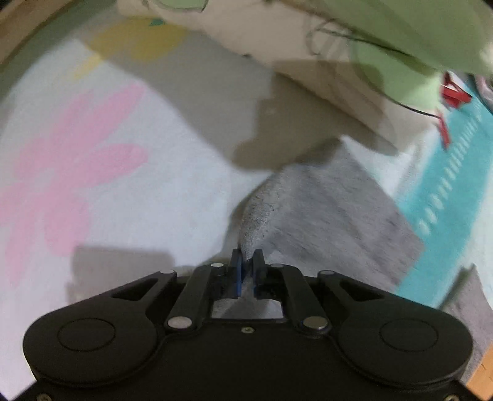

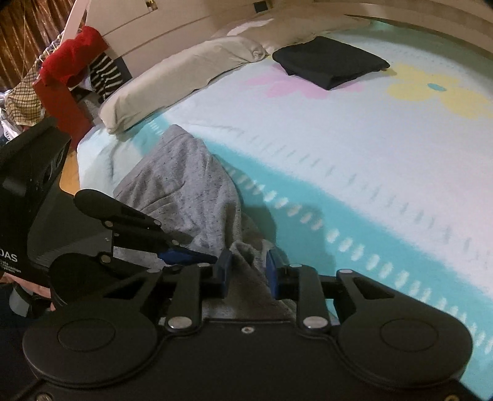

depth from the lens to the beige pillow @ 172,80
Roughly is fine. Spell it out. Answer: twenty-two inches
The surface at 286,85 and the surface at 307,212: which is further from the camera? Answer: the surface at 286,85
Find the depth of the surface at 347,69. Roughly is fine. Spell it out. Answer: seventeen inches
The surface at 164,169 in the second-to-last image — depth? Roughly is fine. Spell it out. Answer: seven inches
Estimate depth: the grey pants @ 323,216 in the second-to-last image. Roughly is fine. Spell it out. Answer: six inches
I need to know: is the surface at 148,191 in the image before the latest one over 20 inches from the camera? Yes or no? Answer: no
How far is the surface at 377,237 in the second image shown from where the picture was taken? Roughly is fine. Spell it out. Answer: eight inches
